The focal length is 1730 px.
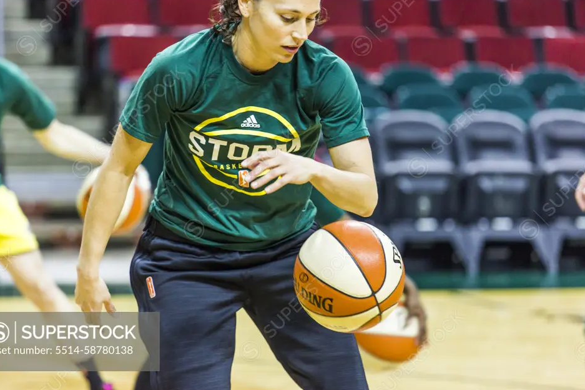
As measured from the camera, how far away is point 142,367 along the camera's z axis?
6344 mm

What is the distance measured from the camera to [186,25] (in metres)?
19.3

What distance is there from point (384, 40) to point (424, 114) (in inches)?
162

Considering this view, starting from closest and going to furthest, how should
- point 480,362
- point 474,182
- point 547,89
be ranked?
point 480,362 < point 474,182 < point 547,89

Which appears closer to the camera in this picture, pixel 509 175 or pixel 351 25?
pixel 509 175

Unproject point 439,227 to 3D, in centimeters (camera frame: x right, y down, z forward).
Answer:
(130, 28, 1526)

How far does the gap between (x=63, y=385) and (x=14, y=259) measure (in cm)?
175

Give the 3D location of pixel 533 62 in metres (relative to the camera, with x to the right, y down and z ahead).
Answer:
(2.88, -1.58, 20.61)

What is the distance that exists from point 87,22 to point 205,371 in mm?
14581

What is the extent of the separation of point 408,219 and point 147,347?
1022cm

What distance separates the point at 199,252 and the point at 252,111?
0.48m

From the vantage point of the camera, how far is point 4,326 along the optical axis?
30.7ft

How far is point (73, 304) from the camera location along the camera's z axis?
510 inches

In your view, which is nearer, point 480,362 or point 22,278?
point 22,278

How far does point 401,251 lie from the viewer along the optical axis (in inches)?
603

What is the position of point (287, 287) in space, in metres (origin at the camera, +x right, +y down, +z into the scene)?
(-0.01, 0.27, 5.14)

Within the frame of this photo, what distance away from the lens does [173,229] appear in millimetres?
5083

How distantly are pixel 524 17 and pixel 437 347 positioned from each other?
11570 millimetres

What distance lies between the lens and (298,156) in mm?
4442

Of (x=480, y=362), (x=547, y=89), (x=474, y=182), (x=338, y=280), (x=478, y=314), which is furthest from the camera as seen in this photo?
(x=547, y=89)

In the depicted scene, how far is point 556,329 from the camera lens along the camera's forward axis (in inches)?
461

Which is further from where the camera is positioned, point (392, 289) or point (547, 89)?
point (547, 89)

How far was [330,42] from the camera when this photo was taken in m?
18.7
